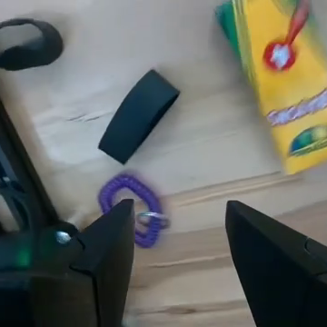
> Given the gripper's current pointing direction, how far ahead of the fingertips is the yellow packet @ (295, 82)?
around 0.052 meters
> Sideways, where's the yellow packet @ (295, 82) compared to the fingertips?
right 0.060 meters
